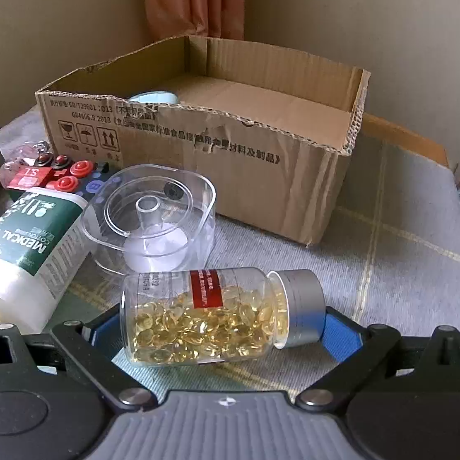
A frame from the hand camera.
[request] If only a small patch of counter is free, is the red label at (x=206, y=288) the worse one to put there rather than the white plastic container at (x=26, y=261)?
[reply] No.
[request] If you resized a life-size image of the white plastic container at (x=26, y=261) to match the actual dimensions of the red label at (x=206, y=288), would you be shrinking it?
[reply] Yes.
